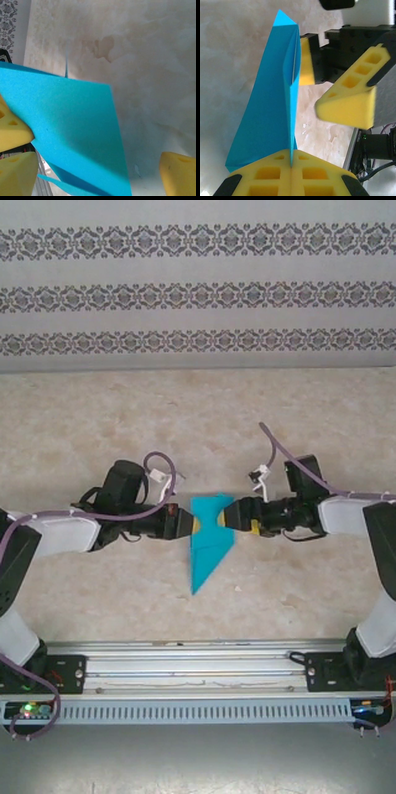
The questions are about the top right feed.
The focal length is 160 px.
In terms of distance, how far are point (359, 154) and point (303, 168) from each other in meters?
0.371

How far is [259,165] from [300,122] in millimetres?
162

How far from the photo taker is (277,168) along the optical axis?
0.071 m

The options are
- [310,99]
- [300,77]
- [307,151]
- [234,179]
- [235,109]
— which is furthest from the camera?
[310,99]

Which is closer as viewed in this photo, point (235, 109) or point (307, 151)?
point (235, 109)

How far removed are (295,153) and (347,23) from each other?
0.470ft

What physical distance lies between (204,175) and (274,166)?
0.277 ft

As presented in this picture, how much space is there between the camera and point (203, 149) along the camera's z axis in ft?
0.403

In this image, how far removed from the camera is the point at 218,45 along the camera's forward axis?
0.147 m

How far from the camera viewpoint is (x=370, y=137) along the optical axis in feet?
1.348

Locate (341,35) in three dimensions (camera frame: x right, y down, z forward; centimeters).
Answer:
(4.4, -6.3, 16.3)

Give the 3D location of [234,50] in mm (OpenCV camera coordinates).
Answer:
(-65, -48, 161)

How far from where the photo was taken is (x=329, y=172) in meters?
0.068

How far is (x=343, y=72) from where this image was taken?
0.601ft

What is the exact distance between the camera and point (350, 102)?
103mm

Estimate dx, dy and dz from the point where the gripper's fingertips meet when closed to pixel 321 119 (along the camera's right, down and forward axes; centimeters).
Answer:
(2.1, -2.0, 2.2)

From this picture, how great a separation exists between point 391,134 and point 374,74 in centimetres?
34.5

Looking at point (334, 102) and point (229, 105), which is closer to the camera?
point (334, 102)

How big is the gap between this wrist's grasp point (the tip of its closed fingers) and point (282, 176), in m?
0.030

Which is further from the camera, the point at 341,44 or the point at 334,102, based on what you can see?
the point at 341,44

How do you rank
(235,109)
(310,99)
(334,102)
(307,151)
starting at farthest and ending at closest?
(310,99), (307,151), (235,109), (334,102)

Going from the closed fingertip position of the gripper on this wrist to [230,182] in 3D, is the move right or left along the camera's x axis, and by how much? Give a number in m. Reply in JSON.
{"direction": "left", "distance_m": 0.021}

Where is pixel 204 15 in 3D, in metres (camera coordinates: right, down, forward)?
(-0.085, -0.075, 0.141)

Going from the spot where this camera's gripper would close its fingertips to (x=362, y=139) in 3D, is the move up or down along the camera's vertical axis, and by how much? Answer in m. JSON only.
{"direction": "down", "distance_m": 0.071}

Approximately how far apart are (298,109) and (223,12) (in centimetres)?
14.8

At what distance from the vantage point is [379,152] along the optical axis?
1.265ft

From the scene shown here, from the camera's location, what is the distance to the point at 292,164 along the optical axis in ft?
0.239
